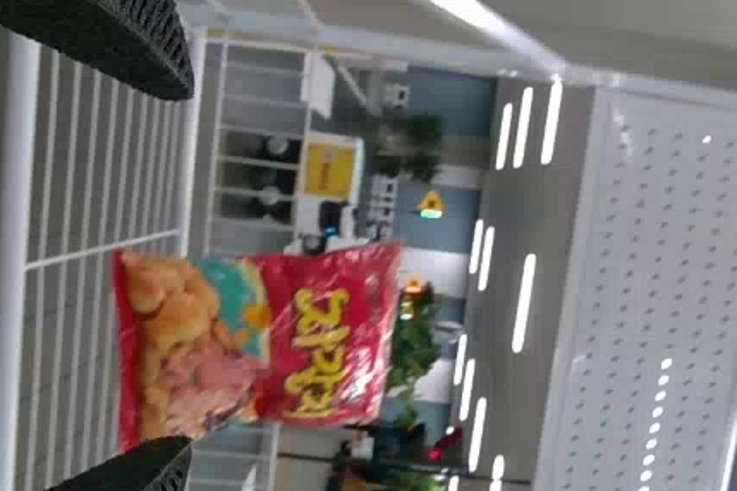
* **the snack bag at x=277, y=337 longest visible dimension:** 20.7 cm
